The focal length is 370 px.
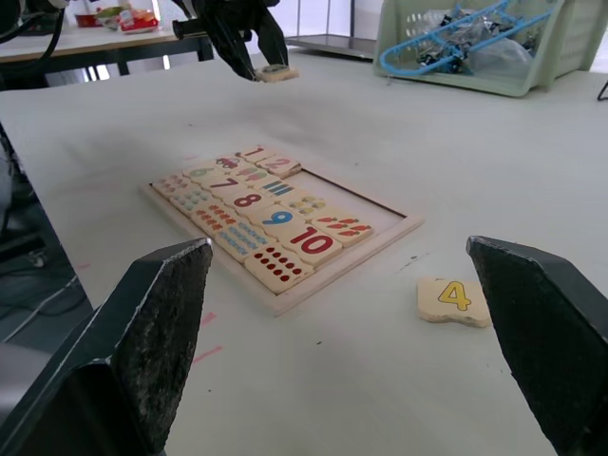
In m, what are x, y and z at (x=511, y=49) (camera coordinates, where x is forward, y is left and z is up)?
(0.573, -0.324, 0.276)

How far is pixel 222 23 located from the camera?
11.92 inches

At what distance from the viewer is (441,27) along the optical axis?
630mm

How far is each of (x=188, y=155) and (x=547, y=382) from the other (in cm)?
36.0

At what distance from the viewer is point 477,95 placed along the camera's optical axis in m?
0.50

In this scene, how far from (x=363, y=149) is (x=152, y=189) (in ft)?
0.65

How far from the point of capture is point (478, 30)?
23.62 inches

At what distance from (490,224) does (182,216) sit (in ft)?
0.71

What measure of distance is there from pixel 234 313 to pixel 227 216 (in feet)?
0.30

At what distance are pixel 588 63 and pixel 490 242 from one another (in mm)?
708

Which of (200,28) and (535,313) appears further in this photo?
(200,28)

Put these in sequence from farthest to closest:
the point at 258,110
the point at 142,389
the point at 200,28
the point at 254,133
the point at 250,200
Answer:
the point at 258,110
the point at 254,133
the point at 200,28
the point at 250,200
the point at 142,389

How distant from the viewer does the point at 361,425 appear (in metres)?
0.14

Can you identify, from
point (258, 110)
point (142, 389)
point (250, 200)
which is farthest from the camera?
point (258, 110)

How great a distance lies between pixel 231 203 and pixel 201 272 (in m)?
0.19

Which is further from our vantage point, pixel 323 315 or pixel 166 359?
pixel 323 315

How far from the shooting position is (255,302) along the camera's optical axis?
198mm

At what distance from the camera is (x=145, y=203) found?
295 mm

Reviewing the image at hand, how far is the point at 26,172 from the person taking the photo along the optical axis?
1.192ft

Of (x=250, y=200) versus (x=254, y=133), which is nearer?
(x=250, y=200)

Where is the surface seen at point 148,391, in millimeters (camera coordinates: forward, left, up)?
(64, 27, -28)

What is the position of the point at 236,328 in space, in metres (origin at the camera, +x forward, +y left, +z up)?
(0.184, 0.034, -0.050)

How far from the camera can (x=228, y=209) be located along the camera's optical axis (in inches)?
10.73
